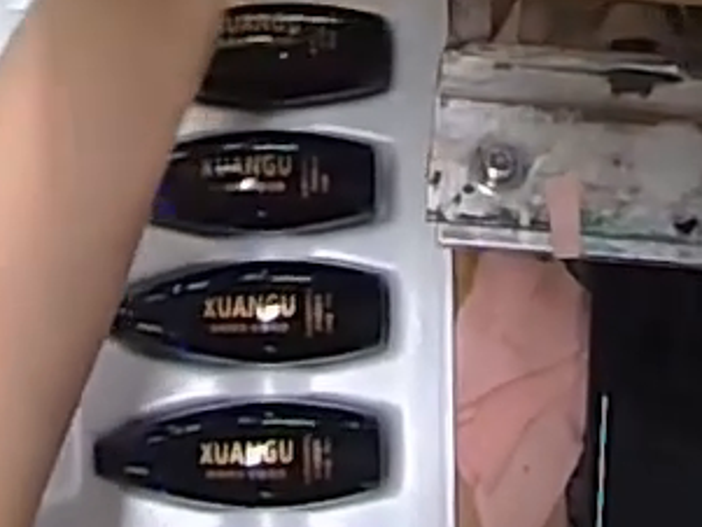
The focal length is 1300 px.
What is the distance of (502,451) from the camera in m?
0.489

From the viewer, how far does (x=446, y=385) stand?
18.99 inches

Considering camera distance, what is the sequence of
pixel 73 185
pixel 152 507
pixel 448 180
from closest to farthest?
pixel 73 185, pixel 448 180, pixel 152 507

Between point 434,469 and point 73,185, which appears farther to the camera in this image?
point 434,469

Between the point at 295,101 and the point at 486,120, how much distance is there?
149 mm

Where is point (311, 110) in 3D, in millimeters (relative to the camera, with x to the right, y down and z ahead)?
(-15, -59, 499)

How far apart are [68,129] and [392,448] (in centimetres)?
21.2

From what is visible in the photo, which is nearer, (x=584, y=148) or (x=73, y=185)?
(x=73, y=185)

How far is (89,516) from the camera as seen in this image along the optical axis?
483 millimetres

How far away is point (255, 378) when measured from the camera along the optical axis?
0.486 m

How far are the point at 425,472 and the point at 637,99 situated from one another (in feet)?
0.635

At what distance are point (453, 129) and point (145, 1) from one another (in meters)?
0.098

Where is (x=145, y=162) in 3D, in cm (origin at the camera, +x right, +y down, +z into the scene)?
(-5.4, -2.7, 34.3)

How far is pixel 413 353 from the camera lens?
485mm

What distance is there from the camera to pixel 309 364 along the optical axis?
1.611 ft

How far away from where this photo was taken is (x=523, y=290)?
0.488 meters

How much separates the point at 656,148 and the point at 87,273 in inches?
6.30

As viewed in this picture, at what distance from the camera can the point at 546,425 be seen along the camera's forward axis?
49.3 cm

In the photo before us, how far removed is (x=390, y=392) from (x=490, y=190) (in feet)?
0.472

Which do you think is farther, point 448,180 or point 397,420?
point 397,420

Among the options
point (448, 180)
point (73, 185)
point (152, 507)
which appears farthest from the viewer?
point (152, 507)

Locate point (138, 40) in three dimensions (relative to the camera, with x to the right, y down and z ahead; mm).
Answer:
(-52, -54, 317)

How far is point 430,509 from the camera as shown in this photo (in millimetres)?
482
